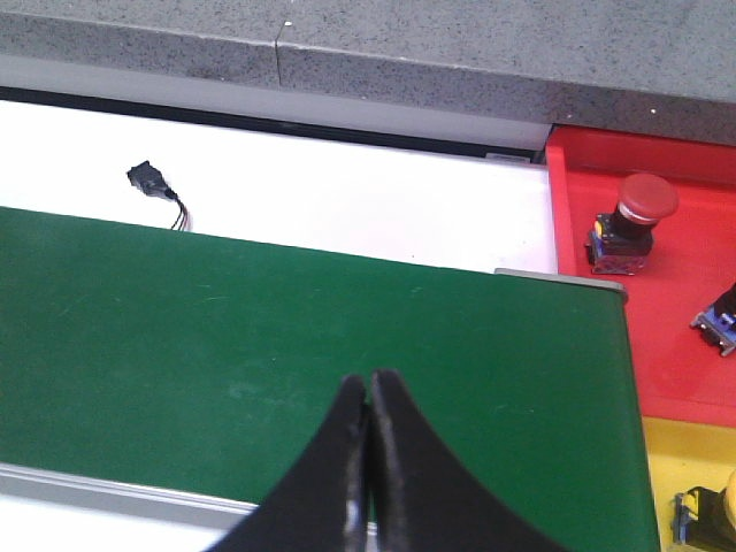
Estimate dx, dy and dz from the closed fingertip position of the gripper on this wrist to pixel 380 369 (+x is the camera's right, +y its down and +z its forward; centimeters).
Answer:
(0.3, 2.4, 17.7)

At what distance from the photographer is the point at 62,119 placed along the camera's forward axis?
501mm

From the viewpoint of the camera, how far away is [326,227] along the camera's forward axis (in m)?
0.439

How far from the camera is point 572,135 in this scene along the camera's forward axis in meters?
0.449

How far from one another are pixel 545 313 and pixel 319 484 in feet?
0.864

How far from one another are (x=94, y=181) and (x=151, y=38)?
4.77 inches

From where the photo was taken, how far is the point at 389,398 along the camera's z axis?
0.325ft

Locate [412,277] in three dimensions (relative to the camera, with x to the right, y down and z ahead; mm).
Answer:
(23, 8, 328)

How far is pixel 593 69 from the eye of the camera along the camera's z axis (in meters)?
0.415

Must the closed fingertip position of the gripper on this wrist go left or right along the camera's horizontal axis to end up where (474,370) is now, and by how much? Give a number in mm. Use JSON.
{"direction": "right", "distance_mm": 53}

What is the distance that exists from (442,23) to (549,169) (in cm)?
14.3

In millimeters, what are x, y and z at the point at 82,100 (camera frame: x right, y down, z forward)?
(-264, -148, 516)

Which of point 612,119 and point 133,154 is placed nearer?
point 612,119

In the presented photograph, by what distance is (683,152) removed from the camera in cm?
44.4

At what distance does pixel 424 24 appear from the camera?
1.458 feet

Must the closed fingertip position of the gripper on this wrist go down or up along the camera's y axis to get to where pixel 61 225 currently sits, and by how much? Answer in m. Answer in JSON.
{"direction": "up", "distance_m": 0.055}

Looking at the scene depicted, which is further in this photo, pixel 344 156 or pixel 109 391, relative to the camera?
pixel 344 156

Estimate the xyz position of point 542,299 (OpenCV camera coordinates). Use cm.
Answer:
(9.7, 2.0, 32.1)

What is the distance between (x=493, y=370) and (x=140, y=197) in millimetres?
311

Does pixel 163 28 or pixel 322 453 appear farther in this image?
pixel 163 28

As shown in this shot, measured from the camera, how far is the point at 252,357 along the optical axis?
0.297 meters

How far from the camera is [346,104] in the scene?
47.2cm

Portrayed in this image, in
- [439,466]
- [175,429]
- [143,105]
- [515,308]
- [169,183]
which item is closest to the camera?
[439,466]

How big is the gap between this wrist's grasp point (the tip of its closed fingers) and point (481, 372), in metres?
0.188

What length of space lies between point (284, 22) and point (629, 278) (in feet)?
1.065

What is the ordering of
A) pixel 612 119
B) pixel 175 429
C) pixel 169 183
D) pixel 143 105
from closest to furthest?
1. pixel 175 429
2. pixel 612 119
3. pixel 169 183
4. pixel 143 105

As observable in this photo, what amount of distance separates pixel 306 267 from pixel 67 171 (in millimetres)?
259
